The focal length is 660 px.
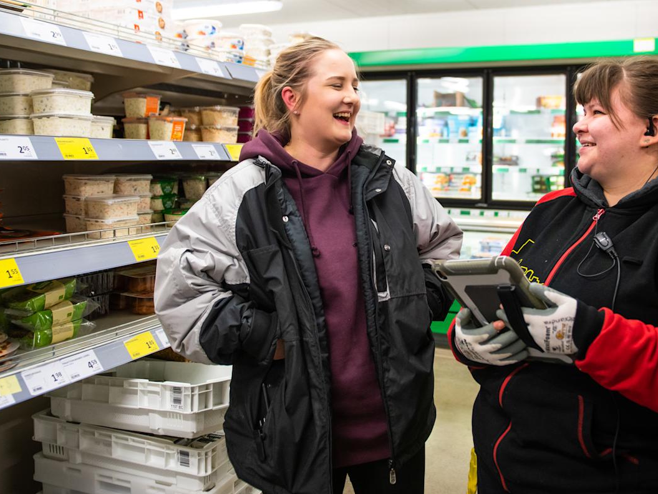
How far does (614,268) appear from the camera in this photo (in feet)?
4.28

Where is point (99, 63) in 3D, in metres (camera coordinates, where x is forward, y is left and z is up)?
(2.62, 0.88, 0.71)

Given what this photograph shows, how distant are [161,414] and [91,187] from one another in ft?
2.82

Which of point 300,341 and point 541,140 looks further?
point 541,140

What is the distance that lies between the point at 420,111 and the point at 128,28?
4479 mm

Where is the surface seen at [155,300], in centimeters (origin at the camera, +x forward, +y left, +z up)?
(164, 42, -13)

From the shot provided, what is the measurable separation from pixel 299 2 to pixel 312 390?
6.55m

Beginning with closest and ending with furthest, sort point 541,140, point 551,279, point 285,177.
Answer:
point 551,279 < point 285,177 < point 541,140

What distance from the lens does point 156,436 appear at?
2419mm

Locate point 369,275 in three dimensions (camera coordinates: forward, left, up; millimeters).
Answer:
(1623, -100, -69)

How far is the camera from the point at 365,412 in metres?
1.62

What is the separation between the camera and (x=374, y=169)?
68.4 inches

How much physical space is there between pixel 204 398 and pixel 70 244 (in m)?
0.67

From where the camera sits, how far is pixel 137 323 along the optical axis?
249 centimetres

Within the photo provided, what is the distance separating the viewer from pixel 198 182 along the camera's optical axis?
3040 millimetres

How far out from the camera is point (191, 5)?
23.9 feet

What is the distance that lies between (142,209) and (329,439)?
1489mm

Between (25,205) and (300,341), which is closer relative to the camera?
(300,341)

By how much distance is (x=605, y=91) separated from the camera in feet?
4.58

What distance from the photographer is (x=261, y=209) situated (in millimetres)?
1615

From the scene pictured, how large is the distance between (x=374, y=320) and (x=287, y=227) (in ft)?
1.02

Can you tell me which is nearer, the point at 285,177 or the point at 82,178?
the point at 285,177

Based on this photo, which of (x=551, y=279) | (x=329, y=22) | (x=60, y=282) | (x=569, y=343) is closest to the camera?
(x=569, y=343)
